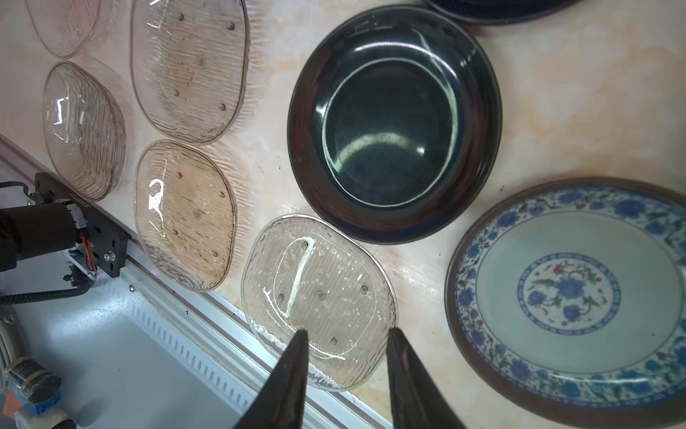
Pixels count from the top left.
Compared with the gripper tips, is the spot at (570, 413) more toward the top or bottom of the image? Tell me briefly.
The spot at (570, 413) is nearer the bottom of the image than the gripper tips.
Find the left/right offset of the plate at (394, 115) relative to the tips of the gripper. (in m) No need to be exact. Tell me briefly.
Close to 0.04 m right.
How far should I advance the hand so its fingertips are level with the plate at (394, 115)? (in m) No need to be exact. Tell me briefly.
About 0.12 m along the axis.
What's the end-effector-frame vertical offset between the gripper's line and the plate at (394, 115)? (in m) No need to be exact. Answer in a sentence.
Move 0.06 m up.
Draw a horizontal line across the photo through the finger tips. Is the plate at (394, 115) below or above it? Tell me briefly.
In the photo, the plate at (394, 115) is above the finger tips.
